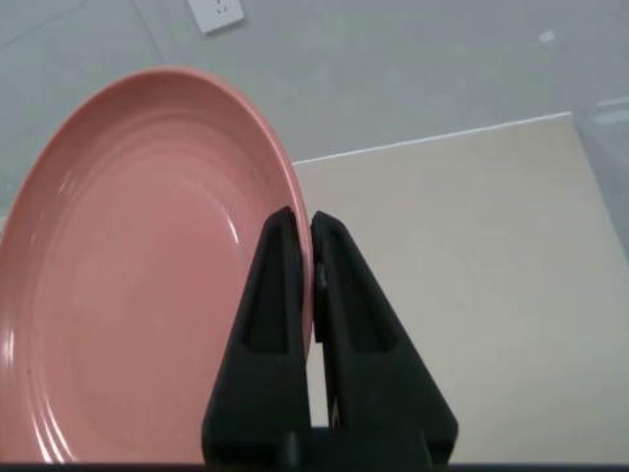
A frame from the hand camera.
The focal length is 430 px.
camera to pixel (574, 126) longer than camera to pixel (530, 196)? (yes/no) yes
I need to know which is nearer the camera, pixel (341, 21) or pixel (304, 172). pixel (341, 21)
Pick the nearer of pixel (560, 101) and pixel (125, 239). pixel (125, 239)
